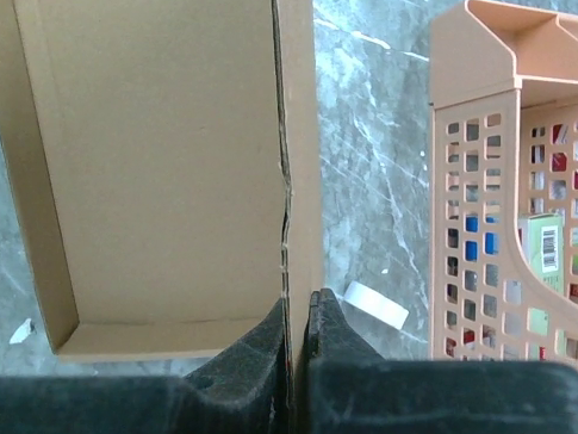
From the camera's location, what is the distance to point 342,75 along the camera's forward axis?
32.9cm

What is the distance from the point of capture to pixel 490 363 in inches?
1.29

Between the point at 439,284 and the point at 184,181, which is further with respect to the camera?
the point at 439,284

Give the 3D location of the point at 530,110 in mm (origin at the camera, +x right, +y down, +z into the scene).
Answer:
(190, -84, 355)

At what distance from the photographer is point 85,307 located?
0.285 metres

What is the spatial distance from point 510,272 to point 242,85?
192 mm

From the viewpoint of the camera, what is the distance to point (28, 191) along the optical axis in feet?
0.836

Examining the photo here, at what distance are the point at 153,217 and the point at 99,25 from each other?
103mm

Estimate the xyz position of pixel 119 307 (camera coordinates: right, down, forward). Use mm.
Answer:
(-100, 54, 285)

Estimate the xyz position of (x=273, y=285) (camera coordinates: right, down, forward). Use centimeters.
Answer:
(-0.9, 4.2, 28.5)

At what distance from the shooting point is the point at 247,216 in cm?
27.5

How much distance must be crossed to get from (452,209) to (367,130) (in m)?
0.085

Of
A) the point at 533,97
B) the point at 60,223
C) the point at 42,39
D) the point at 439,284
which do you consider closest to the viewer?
the point at 42,39

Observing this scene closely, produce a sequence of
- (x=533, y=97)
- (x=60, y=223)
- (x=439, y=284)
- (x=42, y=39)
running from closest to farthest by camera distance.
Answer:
1. (x=42, y=39)
2. (x=60, y=223)
3. (x=533, y=97)
4. (x=439, y=284)

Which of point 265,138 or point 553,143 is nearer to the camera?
point 265,138

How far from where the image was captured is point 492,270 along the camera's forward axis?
29.2 centimetres

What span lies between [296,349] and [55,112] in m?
0.225

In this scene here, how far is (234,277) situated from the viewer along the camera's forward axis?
28.3 centimetres

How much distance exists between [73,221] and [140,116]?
2.81 inches

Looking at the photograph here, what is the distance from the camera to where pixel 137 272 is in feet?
0.923

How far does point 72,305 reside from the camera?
0.922 ft

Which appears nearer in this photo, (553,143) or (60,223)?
(60,223)

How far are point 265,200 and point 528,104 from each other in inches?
8.78
